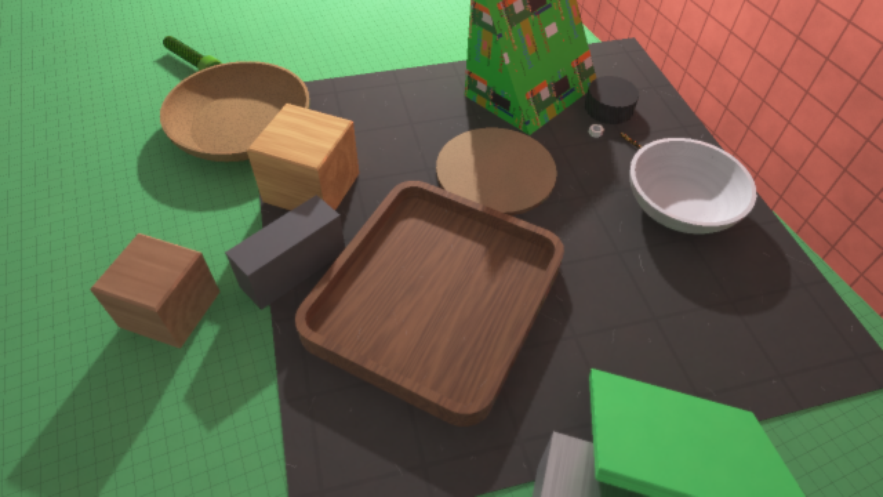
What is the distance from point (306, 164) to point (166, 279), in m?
0.106
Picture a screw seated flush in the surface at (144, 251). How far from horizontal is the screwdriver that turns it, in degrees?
90
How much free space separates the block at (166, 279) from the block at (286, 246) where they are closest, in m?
0.012
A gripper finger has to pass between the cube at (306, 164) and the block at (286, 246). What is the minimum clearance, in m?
0.008
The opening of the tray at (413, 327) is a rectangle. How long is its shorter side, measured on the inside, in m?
0.112
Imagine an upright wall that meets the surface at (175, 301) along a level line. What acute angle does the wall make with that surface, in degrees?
0
